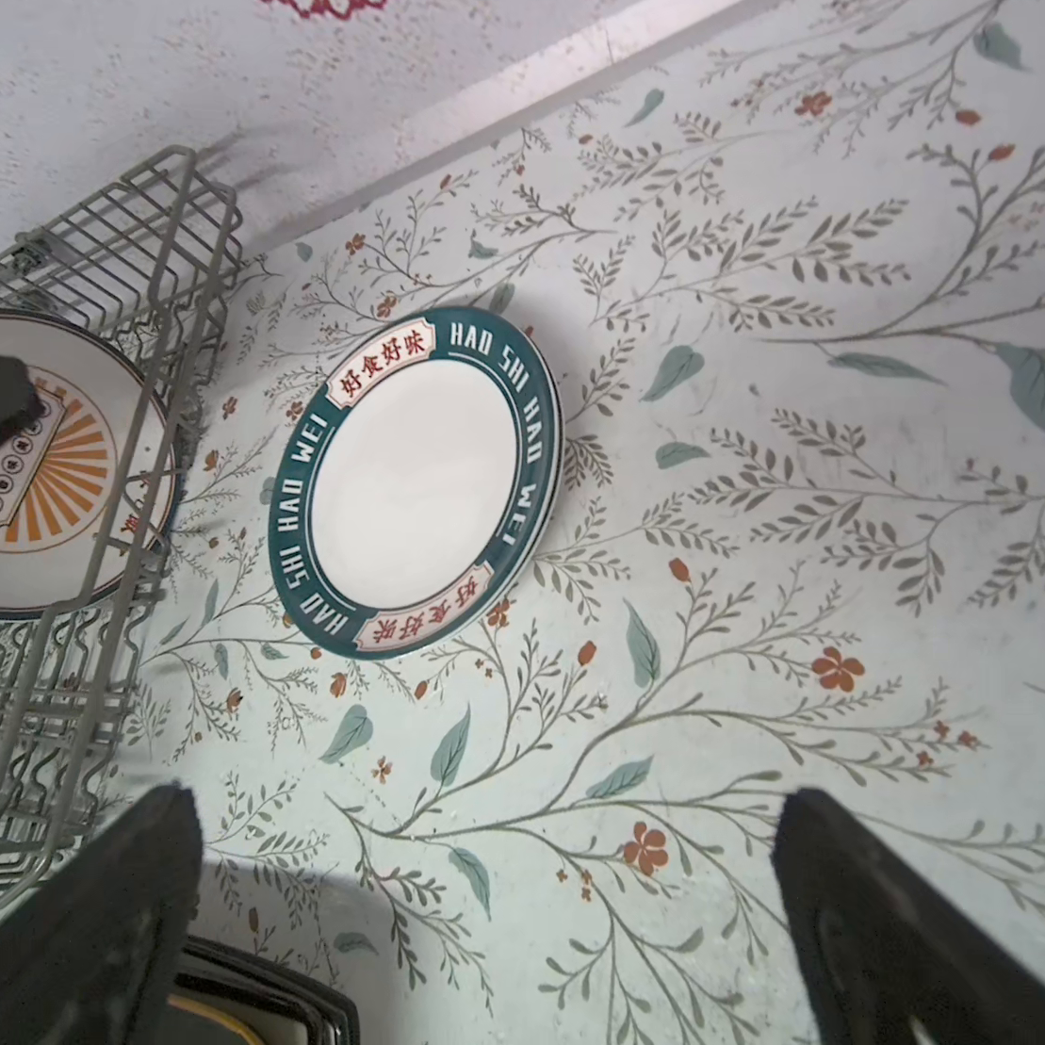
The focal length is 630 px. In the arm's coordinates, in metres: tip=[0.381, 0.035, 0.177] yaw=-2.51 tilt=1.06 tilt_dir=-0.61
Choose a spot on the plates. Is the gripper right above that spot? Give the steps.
Plates: at (32, 501)
Spot straight below the gripper: (717, 828)
Error right in the picture ≈ -0.372 m
Error up in the picture ≈ 0.174 m
Picture right, in the arm's axes = (cos(yaw), sin(yaw)) = (cos(-2.51), sin(-2.51)) = (-0.807, -0.590)
Picture up, in the arm's axes = (-sin(yaw), cos(yaw)) = (0.590, -0.807)
Move = error right · picture right + error up · picture up = -0.372 · (-0.807, -0.590) + 0.174 · (0.590, -0.807) = (0.403, 0.079) m
Target = tip + move = (0.381, 0.035) + (0.403, 0.079) = (0.784, 0.114) m
Distance to move = √(0.403² + 0.079²) = 0.411 m
Lined up (within 0.02 m)? 0.411 ≥ 0.02, so no
